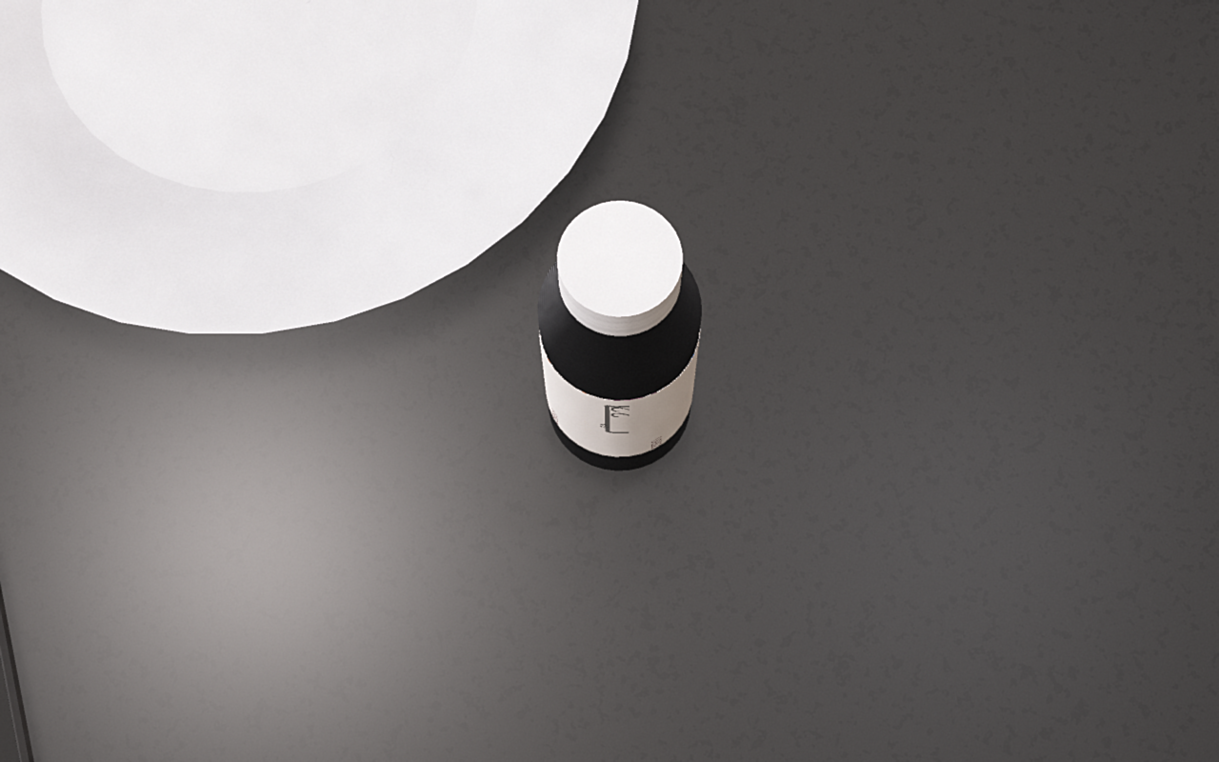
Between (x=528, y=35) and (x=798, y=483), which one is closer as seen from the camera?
(x=798, y=483)

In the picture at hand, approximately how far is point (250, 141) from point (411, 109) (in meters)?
0.05

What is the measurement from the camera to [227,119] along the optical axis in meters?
0.56

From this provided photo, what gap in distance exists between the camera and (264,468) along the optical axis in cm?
53.2

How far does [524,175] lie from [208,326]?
0.10 meters

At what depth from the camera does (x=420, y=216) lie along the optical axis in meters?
0.55

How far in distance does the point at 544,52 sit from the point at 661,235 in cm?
14.7

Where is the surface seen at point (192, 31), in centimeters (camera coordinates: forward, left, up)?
(57.5, 13.2, 11.0)

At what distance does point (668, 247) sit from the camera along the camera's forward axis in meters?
0.44

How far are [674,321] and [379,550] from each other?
12.7cm

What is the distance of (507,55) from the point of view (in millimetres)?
567

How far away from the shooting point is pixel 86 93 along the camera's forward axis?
56.8cm

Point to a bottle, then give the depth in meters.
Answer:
(619,337), 0.445 meters

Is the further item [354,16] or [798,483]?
[354,16]

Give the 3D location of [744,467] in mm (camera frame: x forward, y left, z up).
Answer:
(532, -39, -25)

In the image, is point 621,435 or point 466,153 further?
point 466,153

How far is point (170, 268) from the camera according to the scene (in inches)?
21.23

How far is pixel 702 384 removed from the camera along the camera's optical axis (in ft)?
1.77
